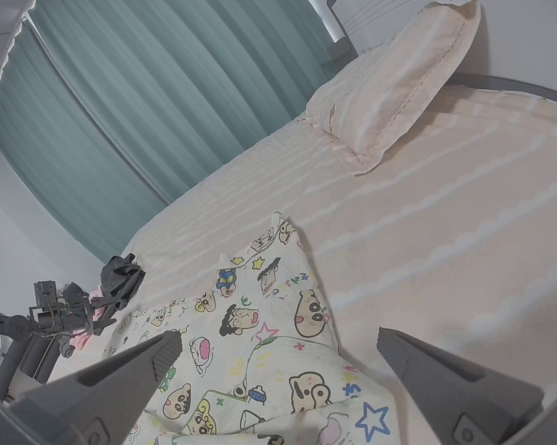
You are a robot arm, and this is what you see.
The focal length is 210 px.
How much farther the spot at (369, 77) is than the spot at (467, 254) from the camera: 21 cm.
